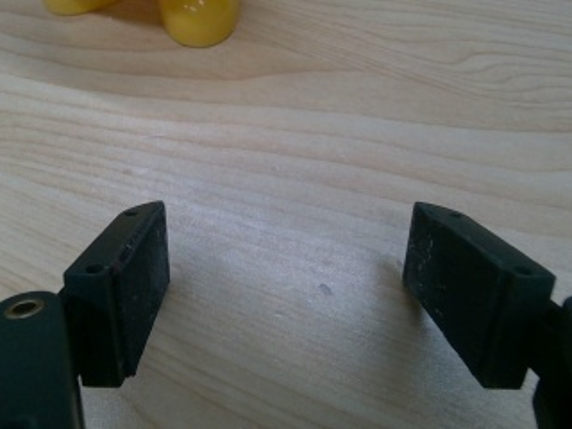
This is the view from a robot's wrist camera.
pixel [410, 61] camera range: 15 centimetres.
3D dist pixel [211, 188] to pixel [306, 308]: 5 centimetres.
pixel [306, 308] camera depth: 10 centimetres.
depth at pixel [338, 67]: 15 centimetres.
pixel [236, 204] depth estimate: 12 centimetres.
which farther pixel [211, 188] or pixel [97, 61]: Pixel [97, 61].
